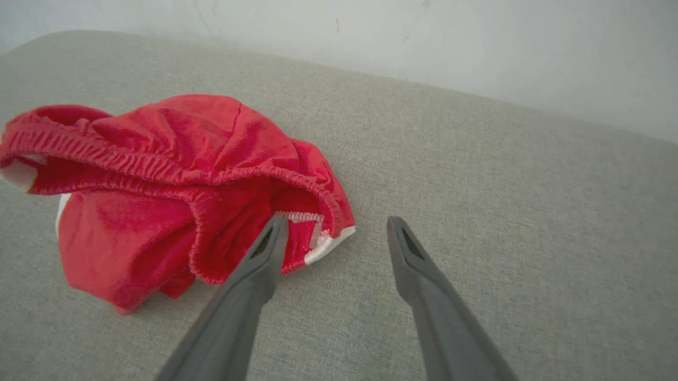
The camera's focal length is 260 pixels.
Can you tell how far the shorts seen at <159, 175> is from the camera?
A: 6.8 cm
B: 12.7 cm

B

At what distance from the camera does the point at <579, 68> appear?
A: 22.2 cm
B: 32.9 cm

B

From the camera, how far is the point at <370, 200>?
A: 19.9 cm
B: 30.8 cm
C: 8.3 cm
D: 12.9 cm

A

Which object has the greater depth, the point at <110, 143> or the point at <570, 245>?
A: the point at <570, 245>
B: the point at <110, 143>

A

